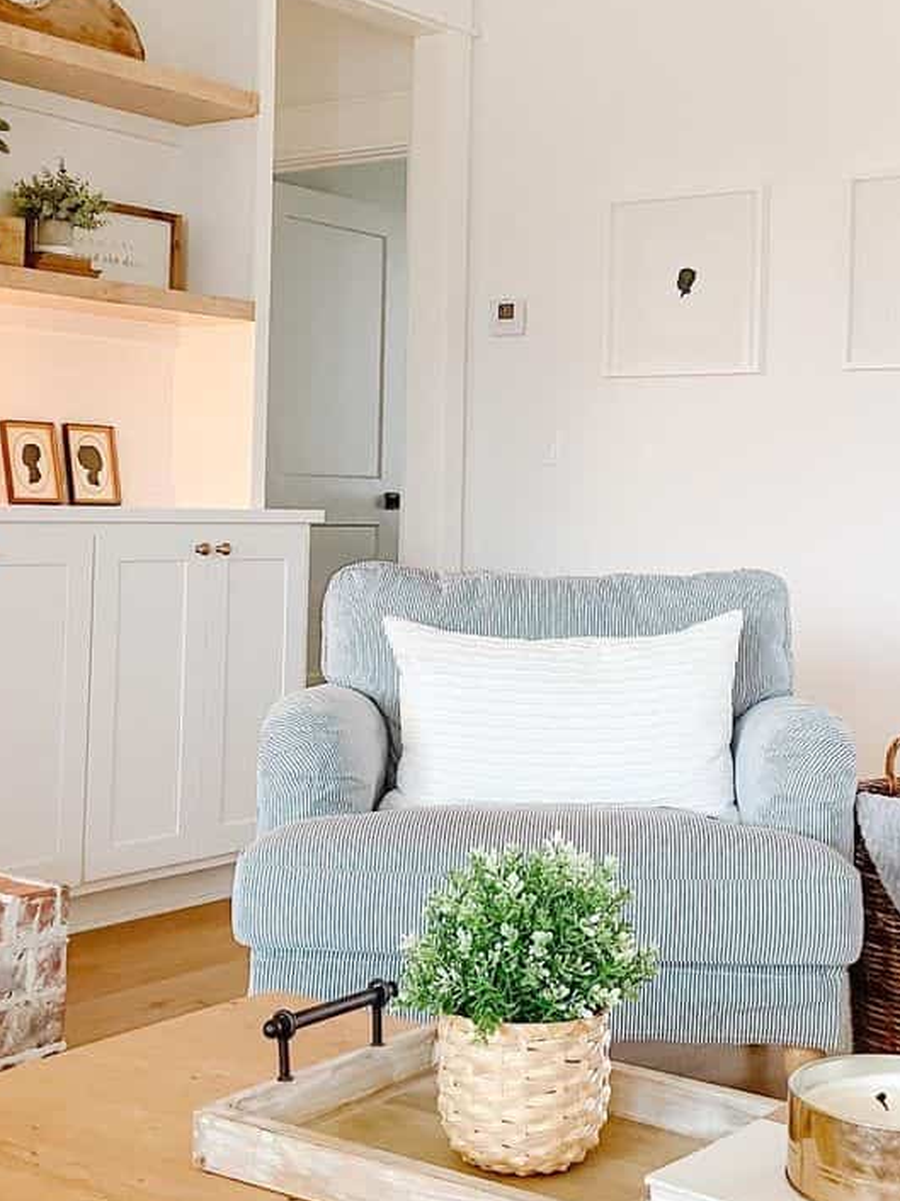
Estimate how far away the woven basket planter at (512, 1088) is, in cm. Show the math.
Edges: (436, 1097), (611, 1097)
Real size: about 12.8 cm
Size in the image = 611 - 436 = 175 px
Focal length: about 1880 px
Depth = focal length * real size / size in the image = 1880 * 12.8 / 175 = 137.5 cm
